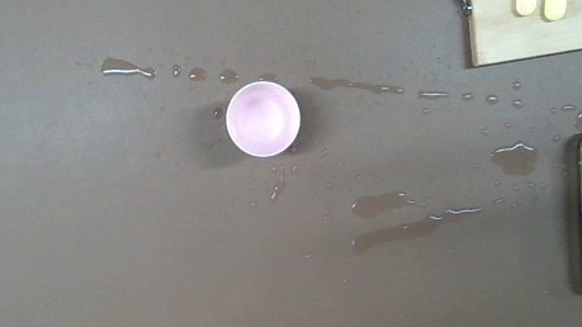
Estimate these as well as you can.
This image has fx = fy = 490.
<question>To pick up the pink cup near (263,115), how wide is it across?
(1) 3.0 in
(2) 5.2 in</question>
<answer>1</answer>
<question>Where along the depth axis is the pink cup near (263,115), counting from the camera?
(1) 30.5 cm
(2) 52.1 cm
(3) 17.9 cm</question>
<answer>2</answer>
